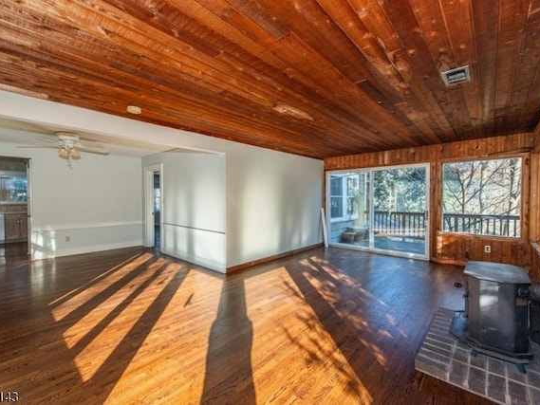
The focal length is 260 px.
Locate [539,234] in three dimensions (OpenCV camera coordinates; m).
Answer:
(3.80, 0.46, 3.65)

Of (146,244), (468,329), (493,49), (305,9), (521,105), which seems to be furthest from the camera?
(146,244)

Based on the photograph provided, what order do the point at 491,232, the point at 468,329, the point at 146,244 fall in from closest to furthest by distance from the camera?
the point at 468,329, the point at 491,232, the point at 146,244

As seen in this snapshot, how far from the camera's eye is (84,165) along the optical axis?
630 centimetres

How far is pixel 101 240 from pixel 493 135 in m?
8.72

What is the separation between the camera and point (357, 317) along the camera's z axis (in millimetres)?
2951

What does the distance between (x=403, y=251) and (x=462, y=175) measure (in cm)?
198

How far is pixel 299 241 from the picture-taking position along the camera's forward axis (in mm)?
6424

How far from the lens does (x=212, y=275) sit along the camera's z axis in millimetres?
4553

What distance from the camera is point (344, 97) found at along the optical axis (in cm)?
272

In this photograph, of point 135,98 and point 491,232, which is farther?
point 491,232

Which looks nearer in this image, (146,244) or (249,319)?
(249,319)

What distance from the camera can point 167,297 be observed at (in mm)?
3544

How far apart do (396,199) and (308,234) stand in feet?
7.35

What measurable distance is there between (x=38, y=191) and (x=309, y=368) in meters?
6.67

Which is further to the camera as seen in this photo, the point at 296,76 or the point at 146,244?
the point at 146,244

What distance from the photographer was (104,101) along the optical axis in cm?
283

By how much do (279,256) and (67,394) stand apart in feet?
14.2

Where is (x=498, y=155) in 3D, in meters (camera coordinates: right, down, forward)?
(4.19, -0.87, 4.74)

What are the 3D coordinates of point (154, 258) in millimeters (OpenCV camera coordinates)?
(-2569, 1245, 5772)

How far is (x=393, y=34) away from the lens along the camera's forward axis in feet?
5.60

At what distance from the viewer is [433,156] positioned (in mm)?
5418

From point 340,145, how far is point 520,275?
12.0 ft
